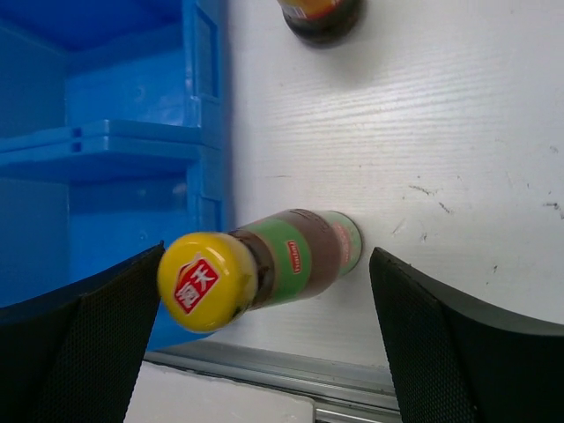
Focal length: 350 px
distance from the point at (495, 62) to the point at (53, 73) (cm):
44.2
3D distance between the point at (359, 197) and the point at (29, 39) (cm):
38.3
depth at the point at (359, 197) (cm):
27.9
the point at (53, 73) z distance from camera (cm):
38.9
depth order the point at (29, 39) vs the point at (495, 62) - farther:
point at (29, 39)
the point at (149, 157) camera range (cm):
25.5
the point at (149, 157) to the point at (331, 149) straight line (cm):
14.4
